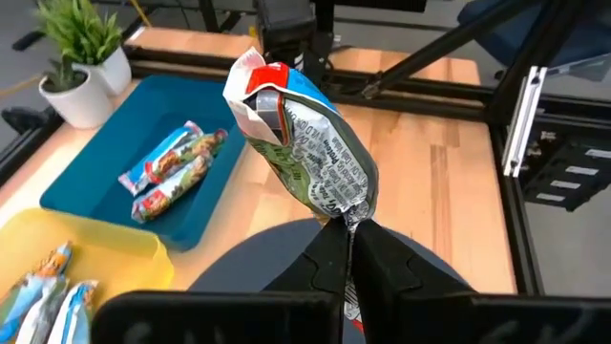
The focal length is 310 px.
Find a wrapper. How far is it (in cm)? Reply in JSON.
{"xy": [293, 125], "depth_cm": 8.1}
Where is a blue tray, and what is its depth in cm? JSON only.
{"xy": [168, 100], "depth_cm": 53.2}
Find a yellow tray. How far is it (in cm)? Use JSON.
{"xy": [119, 253], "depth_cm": 39.1}
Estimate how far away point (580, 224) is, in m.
1.315
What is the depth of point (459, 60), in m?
0.624
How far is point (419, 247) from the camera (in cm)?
38.5
